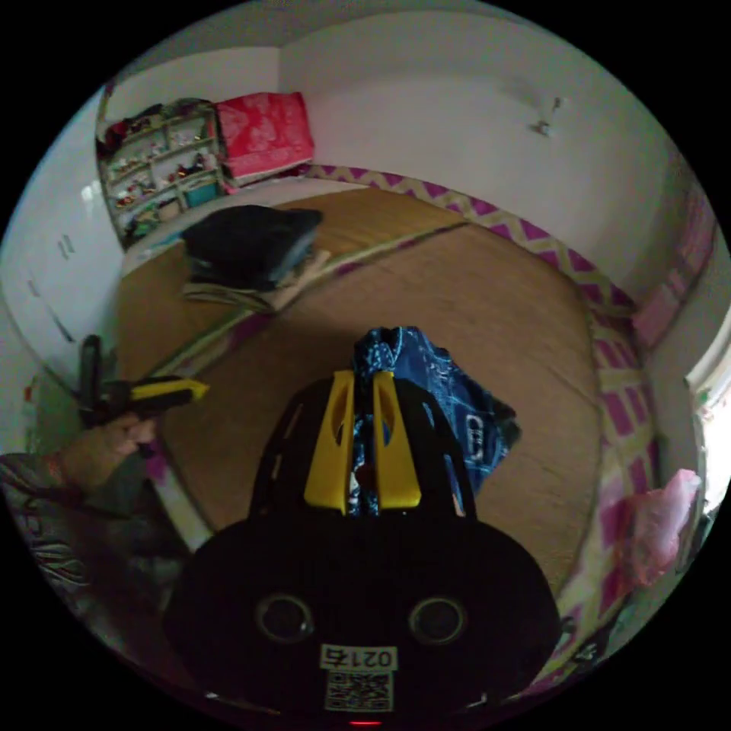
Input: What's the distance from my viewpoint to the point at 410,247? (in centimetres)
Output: 92.5
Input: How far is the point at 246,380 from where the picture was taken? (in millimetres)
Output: 467
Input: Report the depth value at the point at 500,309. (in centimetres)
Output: 72.5
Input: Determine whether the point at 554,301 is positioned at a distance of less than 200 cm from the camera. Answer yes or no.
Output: Yes
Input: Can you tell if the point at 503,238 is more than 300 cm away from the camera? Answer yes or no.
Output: No
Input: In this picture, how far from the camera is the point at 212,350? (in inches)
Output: 20.0
